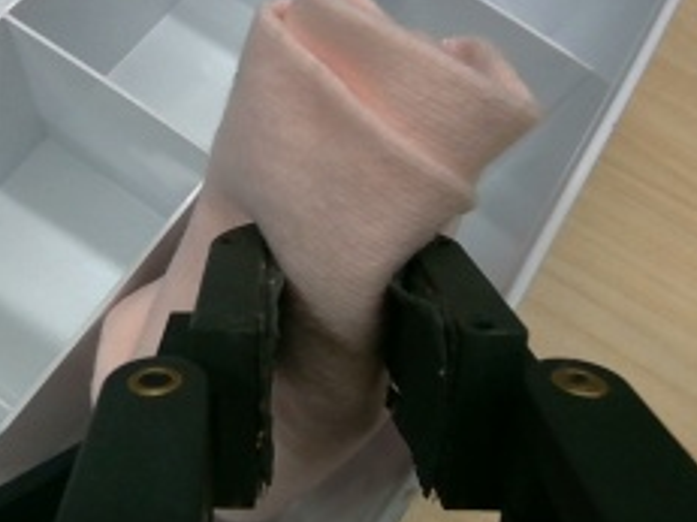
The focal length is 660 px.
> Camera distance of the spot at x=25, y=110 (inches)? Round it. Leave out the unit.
7
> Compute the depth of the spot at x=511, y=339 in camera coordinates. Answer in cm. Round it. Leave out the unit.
7
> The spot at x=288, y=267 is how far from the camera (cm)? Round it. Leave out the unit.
9
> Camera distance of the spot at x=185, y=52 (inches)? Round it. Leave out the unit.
8
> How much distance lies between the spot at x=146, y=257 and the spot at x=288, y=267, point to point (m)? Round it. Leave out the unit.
0.04
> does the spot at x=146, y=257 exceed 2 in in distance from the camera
yep
